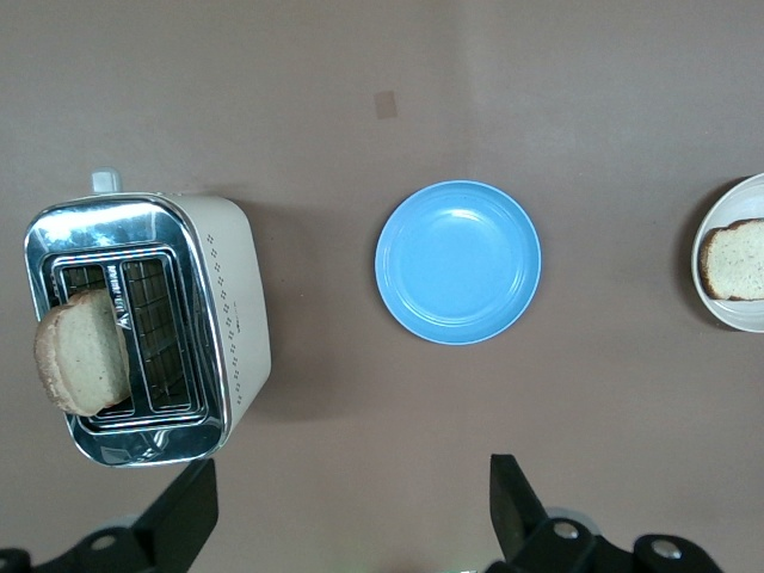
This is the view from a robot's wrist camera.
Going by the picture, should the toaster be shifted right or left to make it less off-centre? right
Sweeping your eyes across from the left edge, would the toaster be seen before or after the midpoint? before
